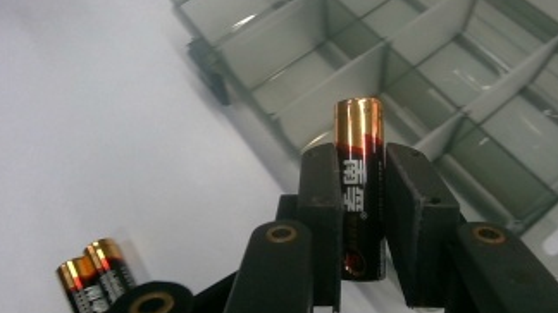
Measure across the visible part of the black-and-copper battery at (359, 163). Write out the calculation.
Actual size ≈ 4.4 cm
Edge pixels: (358, 98), (361, 279)
Size in the image = √((361 - 358)² + (279 - 98)²) = 181 px
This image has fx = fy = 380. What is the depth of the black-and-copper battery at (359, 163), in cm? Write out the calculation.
Depth = focal length · actual size / size in the image = 380 · 4.4 / 181 = 9.2 cm
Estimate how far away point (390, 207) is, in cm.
8.7
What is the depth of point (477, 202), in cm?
17.9
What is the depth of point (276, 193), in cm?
19.2
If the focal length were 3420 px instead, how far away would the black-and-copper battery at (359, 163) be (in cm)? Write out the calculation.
Depth = focal length · actual size / size in the image = 3420 · 4.4 / 181 = 83.1 cm
